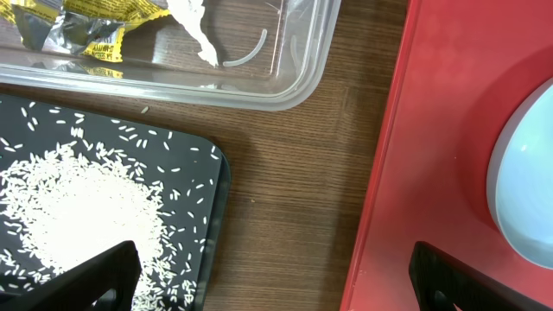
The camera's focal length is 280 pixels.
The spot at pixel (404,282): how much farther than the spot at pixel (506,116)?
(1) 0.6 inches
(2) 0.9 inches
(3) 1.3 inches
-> (3) 1.3 inches
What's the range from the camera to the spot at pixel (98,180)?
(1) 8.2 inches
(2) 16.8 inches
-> (1) 8.2 inches
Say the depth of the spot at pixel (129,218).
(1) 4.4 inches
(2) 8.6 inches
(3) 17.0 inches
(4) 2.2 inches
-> (2) 8.6 inches
